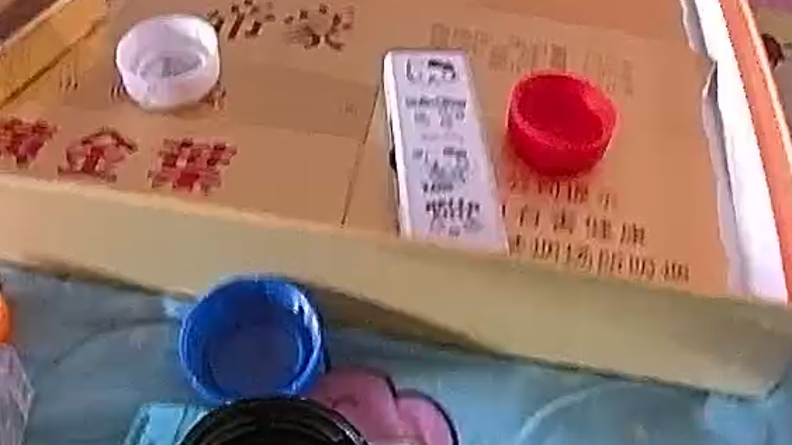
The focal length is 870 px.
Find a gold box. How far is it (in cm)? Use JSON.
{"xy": [20, 40], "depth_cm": 25.2}
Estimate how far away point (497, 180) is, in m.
0.212
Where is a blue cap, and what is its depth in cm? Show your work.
Pixel: (252, 337)
Edge pixels: (178, 347), (323, 329)
Span in the image = √((323 - 178)² + (347 - 329)²) = 146 px
Physical span ≈ 3.2 cm
Depth = focal length × physical span / span in the image = 870 × 3.2 / 146 = 19.1 cm
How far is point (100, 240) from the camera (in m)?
0.197
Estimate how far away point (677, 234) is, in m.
0.215
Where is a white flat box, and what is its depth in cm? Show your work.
Pixel: (438, 151)
Edge pixels: (390, 158), (488, 146)
Span in the image = √((488 - 390)² + (158 - 146)²) = 99 px
Physical span ≈ 2.6 cm
Depth = focal length × physical span / span in the image = 870 × 2.6 / 99 = 22.8 cm
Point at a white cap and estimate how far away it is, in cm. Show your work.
Pixel: (166, 61)
Edge pixels: (116, 68), (220, 58)
Span in the image = √((220 - 116)² + (68 - 58)²) = 104 px
Physical span ≈ 3.2 cm
Depth = focal length × physical span / span in the image = 870 × 3.2 / 104 = 26.8 cm
